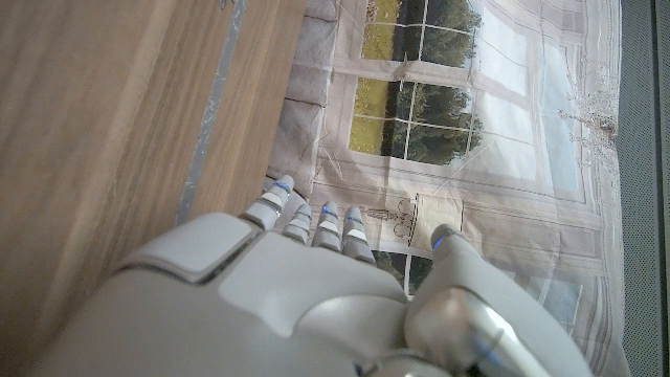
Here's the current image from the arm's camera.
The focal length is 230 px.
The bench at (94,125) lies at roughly 106 mm from the camera.
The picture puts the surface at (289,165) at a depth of 483 mm.
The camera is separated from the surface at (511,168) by 488 mm.
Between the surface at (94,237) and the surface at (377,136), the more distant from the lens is the surface at (377,136).
